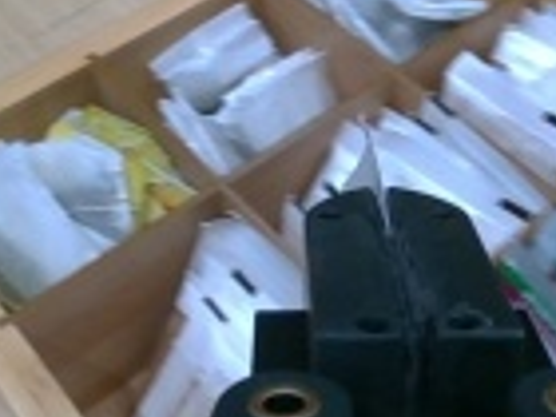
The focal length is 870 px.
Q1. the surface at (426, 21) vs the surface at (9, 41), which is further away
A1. surface at (9, 41)

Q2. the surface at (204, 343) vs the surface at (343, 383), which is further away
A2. surface at (204, 343)

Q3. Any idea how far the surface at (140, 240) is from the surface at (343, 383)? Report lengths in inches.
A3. 6.6

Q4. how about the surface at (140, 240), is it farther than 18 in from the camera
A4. nope

